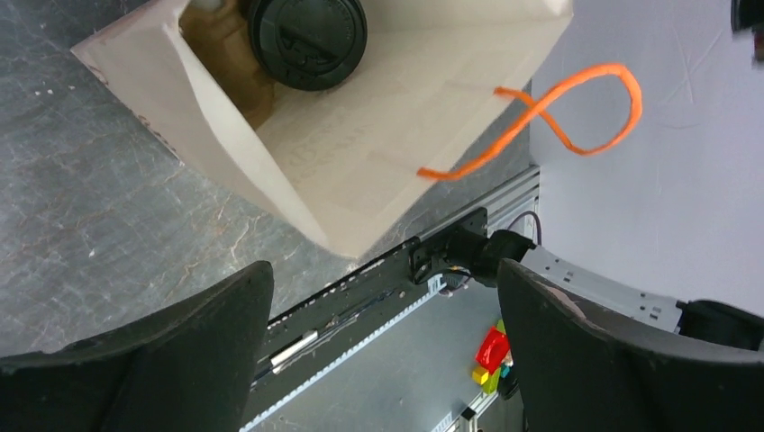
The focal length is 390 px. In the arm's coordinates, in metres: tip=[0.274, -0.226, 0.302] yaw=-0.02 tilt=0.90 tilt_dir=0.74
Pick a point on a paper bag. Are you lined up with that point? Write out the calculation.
Paper bag: pixel (322, 157)
Going straight down, the gripper lands at: (334, 243)
Offset right in the picture ≈ 0.050 m, ignoring height (the point only appears left of the landing spot because of the viewpoint)
Offset up in the picture ≈ 0.023 m
Picture right, in the arm's axes = (cos(yaw), sin(yaw)) = (cos(-0.02), sin(-0.02)) = (1.000, -0.020)
Picture up, in the arm's axes = (-sin(yaw), cos(yaw)) = (0.020, 1.000)
Move = offset right × picture right + offset up × picture up = 0.050 × (1.000, -0.020) + 0.023 × (0.020, 1.000) = (0.050, 0.022) m
Target = tip + move = (0.274, -0.226) + (0.050, 0.022) = (0.324, -0.204) m
Distance to move = √(0.050² + 0.022²) = 0.055 m
Lined up (within 0.02 m)? 0.055 ≥ 0.02, so no
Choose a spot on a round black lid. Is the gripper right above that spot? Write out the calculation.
Round black lid: pixel (306, 31)
Going straight down, the gripper lands at: (334, 243)
Offset right in the picture ≈ 0.080 m, ignoring height (the point only appears left of the landing spot because of the viewpoint)
Offset up in the picture ≈ 0.107 m
Picture right, in the arm's axes = (cos(yaw), sin(yaw)) = (cos(-0.02), sin(-0.02)) = (1.000, -0.020)
Picture up, in the arm's axes = (-sin(yaw), cos(yaw)) = (0.020, 1.000)
Move = offset right × picture right + offset up × picture up = 0.080 × (1.000, -0.020) + 0.107 × (0.020, 1.000) = (0.082, 0.105) m
Target = tip + move = (0.274, -0.226) + (0.082, 0.105) = (0.356, -0.121) m
Distance to move = √(0.082² + 0.105²) = 0.133 m
Lined up (within 0.02 m)? 0.133 ≥ 0.02, so no
